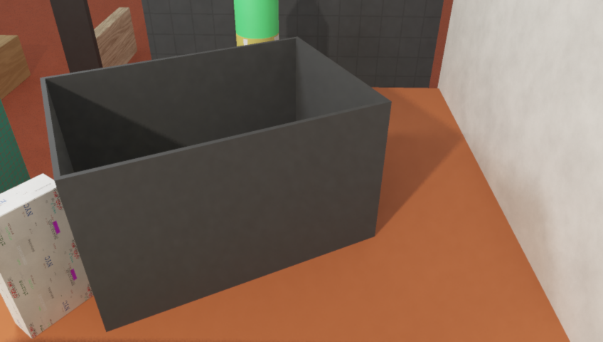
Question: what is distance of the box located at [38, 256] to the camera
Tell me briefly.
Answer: Close to 533 millimetres.

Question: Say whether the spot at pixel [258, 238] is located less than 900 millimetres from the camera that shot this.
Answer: Yes.

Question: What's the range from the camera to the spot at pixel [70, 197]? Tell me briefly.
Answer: Depth: 464 millimetres.

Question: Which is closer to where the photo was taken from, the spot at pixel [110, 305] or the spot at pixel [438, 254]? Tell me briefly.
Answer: Closer: the spot at pixel [110, 305]

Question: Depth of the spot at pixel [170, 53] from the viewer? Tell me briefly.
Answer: About 1275 millimetres from the camera.

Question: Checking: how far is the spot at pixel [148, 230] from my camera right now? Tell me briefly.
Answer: 525 millimetres, roughly.

